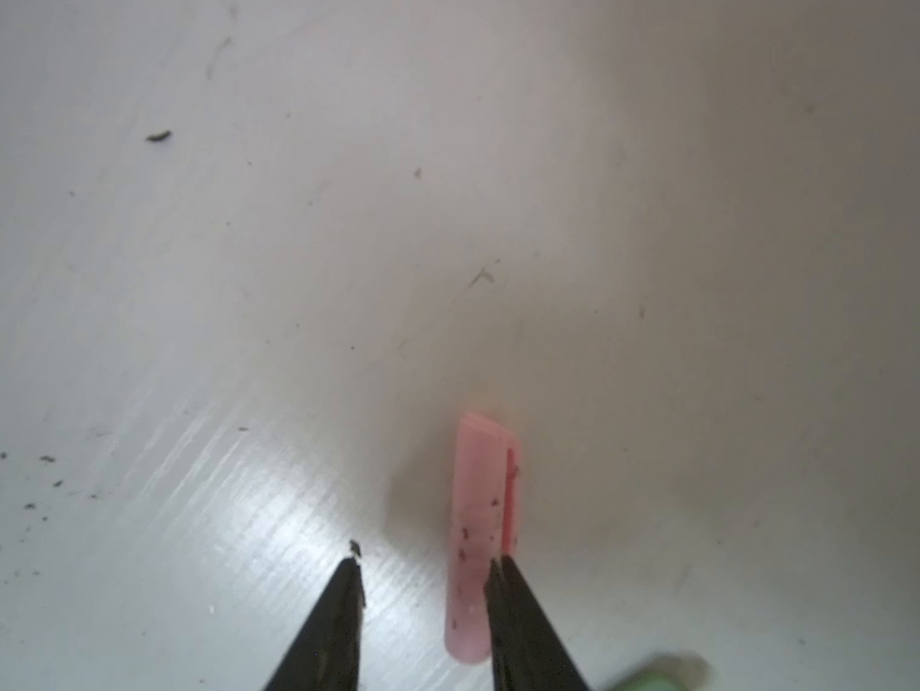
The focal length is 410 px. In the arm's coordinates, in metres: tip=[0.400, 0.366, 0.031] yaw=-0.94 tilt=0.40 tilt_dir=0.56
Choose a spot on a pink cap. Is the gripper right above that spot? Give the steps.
Pink cap: pixel (481, 483)
Going straight down, the gripper lands at: (418, 538)
Offset right in the picture ≈ 0.017 m
Offset up in the picture ≈ 0.016 m
Picture right, in the arm's axes = (cos(yaw), sin(yaw)) = (cos(-0.94), sin(-0.94)) = (0.590, -0.808)
Picture up, in the arm's axes = (-sin(yaw), cos(yaw)) = (0.808, 0.590)
Move = offset right × picture right + offset up × picture up = 0.017 × (0.590, -0.808) + 0.016 × (0.808, 0.590) = (0.023, -0.004) m
Target = tip + move = (0.400, 0.366) + (0.023, -0.004) = (0.423, 0.362) m
Length of the move = √(0.023² + (-0.004)²) = 0.023 m
Lined up (within 0.02 m)? 0.023 ≥ 0.02, so no
